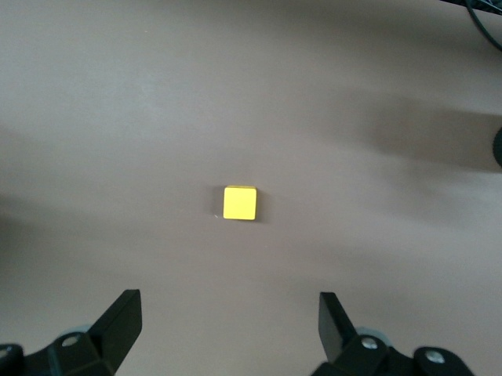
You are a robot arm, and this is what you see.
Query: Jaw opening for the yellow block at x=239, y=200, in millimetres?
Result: About 49 mm
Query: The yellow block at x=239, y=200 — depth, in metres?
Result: About 0.459 m
